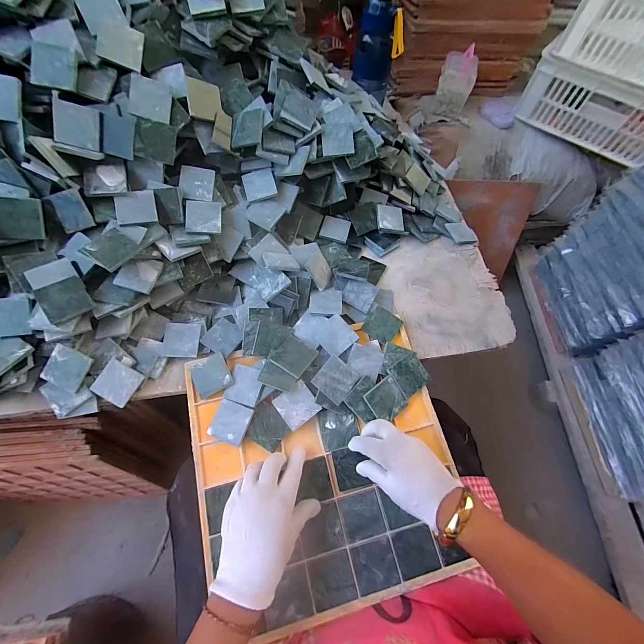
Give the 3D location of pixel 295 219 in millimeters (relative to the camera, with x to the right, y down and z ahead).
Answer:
(-44, -172, 499)

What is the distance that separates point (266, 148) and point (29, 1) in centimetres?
30.3

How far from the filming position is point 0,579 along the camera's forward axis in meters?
0.696

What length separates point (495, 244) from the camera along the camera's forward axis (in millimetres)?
977

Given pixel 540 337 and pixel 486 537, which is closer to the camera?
pixel 486 537

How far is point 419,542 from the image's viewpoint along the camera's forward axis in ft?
1.196

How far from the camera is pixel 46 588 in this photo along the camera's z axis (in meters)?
0.698

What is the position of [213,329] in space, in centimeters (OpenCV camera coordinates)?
(-16.5, 1.1, 45.0)

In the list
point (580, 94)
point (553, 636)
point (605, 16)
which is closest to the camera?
point (553, 636)

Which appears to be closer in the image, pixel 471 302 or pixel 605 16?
pixel 471 302

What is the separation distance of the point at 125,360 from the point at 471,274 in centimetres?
56.7

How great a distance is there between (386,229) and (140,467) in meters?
0.713

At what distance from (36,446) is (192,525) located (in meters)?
0.345

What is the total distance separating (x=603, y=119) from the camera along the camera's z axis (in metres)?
0.756

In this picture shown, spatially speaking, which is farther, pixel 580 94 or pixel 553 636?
pixel 580 94

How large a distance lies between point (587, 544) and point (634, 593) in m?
0.102

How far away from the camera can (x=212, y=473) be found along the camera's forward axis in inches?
15.23

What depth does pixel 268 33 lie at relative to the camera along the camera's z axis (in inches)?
18.00

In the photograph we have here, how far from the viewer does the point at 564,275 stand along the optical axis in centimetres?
91.2

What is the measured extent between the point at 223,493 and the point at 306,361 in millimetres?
195

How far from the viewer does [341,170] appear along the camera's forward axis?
47.5 centimetres

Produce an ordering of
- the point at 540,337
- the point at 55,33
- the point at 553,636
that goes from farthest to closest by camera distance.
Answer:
the point at 540,337 → the point at 55,33 → the point at 553,636

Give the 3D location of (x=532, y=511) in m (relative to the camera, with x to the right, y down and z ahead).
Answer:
(0.559, 0.503, 0.789)
